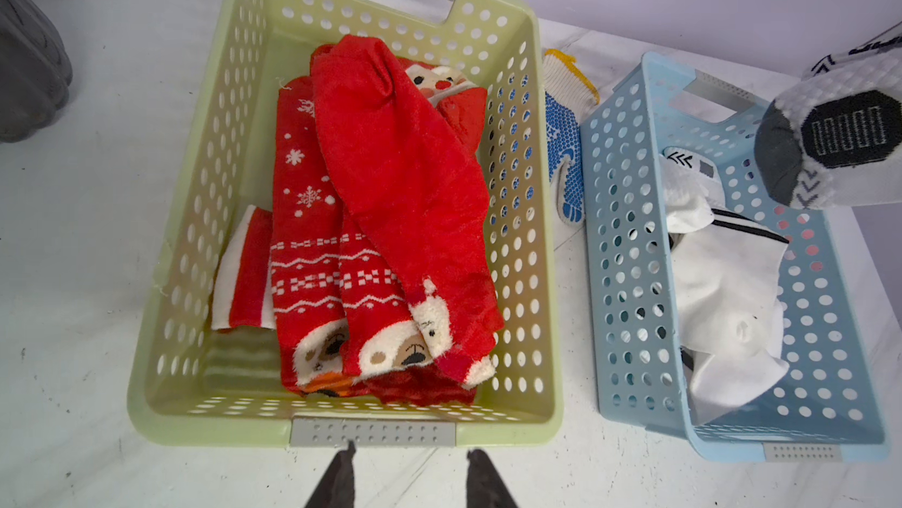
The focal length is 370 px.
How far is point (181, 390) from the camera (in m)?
0.188
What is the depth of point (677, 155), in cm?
39.9
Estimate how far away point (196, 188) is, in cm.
18.1
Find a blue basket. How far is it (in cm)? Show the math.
Pixel: (815, 418)
Endpoints: (718, 79), (745, 461)
Size in pixels = sqrt((745 - 718)**2 + (461 - 79)**2) = 383 px
Physical size ~ 29.9 cm
Distance from the camera = focal length * physical size / size in pixels = 370 * 29.9 / 383 = 28.9 cm
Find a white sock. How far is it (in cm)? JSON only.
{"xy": [725, 258], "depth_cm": 29.7}
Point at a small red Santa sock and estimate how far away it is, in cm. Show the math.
Pixel: (307, 208)
Endpoints: (297, 78), (313, 378)
Size in pixels = sqrt((313 - 297)**2 + (378 - 78)**2) = 300 px
Physical size ~ 20.2 cm
Distance from the camera = focal length * physical size / size in pixels = 370 * 20.2 / 300 = 24.9 cm
